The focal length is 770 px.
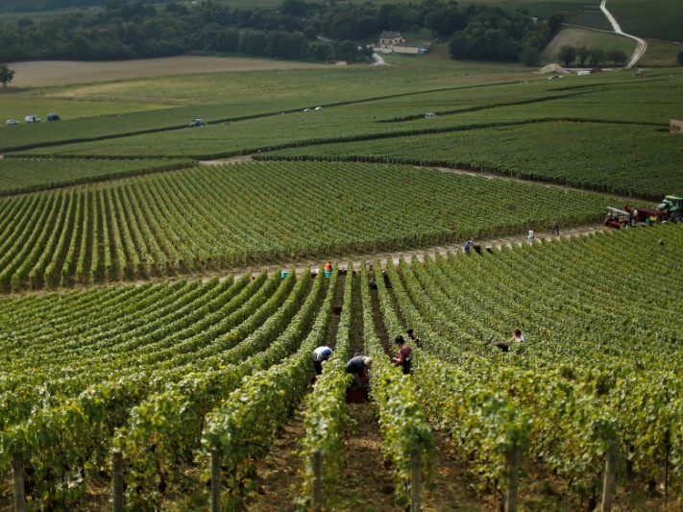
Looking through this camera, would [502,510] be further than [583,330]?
No

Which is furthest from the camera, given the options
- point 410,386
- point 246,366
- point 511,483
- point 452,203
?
point 452,203

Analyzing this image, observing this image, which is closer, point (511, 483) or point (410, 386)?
point (511, 483)

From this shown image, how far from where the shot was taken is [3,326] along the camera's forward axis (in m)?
34.7

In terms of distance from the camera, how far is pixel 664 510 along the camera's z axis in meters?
15.7

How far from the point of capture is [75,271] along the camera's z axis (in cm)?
5220

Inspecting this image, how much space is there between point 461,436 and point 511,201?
172 ft

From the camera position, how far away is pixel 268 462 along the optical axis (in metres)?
18.6

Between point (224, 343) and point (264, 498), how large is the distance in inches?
496

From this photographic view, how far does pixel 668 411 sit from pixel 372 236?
4152cm

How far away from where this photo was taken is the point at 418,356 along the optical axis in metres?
23.6

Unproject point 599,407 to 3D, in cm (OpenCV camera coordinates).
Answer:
(531, 312, 1567)

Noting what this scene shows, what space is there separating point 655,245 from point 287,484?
38.7 metres

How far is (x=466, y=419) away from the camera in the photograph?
16.4 metres

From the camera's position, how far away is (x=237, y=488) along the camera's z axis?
51.1ft

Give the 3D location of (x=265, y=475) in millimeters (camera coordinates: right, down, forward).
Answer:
(-1763, 5113, 17842)

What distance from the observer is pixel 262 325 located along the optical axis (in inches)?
1287

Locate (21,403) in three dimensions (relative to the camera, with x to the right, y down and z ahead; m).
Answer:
(-7.19, 3.33, 17.35)

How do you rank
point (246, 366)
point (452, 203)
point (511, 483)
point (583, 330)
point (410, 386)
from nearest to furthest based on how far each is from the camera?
point (511, 483) → point (410, 386) → point (246, 366) → point (583, 330) → point (452, 203)

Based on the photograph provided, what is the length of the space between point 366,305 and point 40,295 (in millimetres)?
21880

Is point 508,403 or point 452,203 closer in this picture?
point 508,403

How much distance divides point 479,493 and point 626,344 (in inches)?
481

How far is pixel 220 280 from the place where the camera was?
48062 mm
